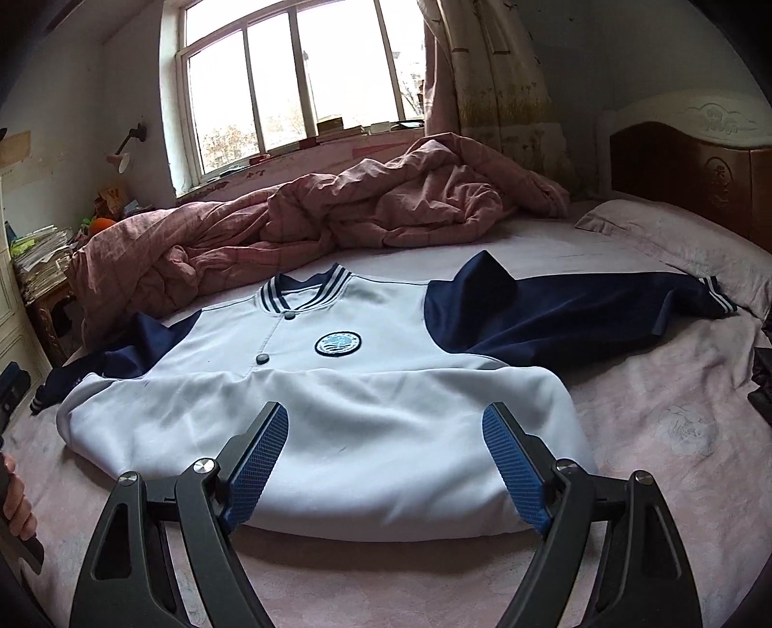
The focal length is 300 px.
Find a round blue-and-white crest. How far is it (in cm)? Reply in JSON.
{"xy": [338, 343], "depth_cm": 36.9}
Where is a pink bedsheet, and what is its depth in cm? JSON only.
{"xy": [451, 186], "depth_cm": 70.4}
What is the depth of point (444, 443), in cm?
17.9
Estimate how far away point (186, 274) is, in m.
0.58
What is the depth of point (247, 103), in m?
1.12
